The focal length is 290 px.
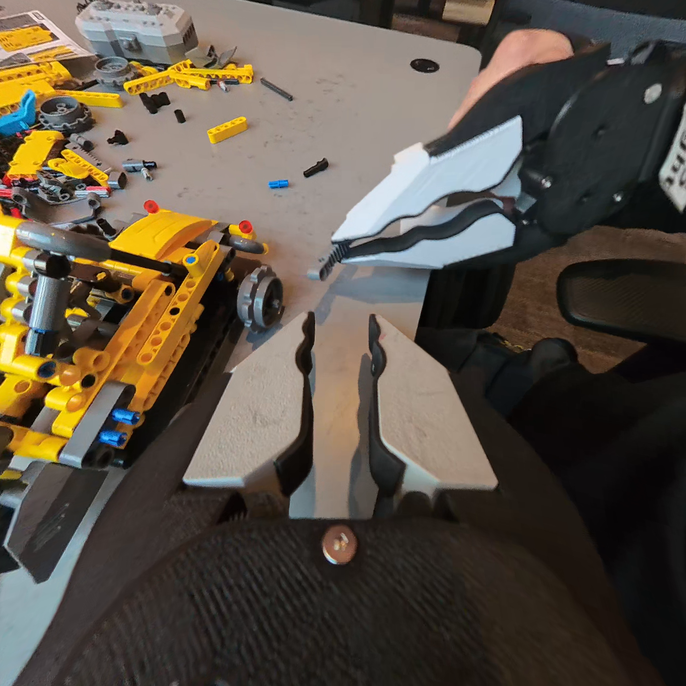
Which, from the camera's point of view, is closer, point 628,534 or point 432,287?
point 628,534

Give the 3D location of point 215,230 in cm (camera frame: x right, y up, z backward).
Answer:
(-7.7, 6.8, -17.4)

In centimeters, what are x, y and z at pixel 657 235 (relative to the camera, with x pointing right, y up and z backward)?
(132.4, 45.3, -121.0)

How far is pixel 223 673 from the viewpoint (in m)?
0.038

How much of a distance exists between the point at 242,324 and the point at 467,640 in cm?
17.6

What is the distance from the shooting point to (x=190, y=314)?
0.465 feet

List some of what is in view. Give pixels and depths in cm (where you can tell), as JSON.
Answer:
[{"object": "grey desk", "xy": [356, 63], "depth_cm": 34.0}, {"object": "black axle", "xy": [276, 89], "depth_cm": 30.0}, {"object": "short yellow beam", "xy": [227, 130], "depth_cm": 26.3}, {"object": "black office chair", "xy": [623, 293], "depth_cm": 26.4}, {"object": "yellow brick-built vehicle", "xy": [122, 315]}, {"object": "black connector", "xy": [316, 168], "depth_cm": 24.8}]

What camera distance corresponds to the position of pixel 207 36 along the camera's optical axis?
0.350 meters

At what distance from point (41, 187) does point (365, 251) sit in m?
0.257

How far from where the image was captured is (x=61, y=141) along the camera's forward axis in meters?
0.248

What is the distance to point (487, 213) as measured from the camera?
155 millimetres

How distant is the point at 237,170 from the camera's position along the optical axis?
250mm

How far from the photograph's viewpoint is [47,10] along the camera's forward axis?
0.361m

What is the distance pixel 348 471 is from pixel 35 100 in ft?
1.313

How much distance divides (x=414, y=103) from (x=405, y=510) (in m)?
0.389

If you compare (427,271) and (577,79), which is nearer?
(577,79)

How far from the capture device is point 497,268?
56.3 centimetres

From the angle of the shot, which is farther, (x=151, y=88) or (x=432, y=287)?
(x=432, y=287)
